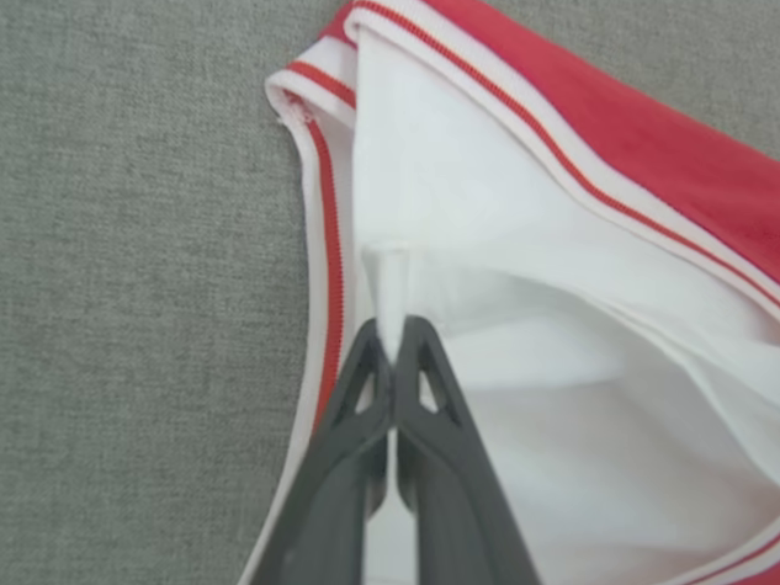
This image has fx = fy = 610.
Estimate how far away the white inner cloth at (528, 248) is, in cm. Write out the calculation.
Physical size ≈ 15.7 cm
Edges: (388, 42), (733, 550)
Size in the image = √((733 − 388)² + (550 − 42)²) = 614 px
Depth = focal length × physical size ÷ size in the image = 610 × 15.7 ÷ 614 = 15.6 cm
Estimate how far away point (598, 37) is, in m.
0.181
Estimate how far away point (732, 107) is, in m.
0.191
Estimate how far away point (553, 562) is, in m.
0.146
